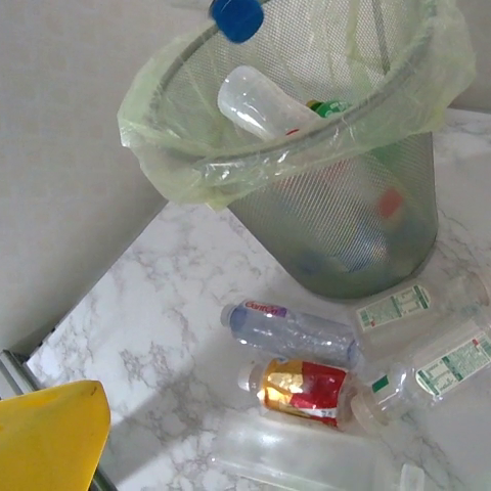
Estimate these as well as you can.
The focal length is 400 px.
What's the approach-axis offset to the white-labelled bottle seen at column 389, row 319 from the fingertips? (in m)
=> 0.280 meters
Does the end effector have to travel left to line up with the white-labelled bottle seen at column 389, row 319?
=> no
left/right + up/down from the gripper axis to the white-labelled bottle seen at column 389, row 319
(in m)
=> right 0.085 meters / down 0.169 meters
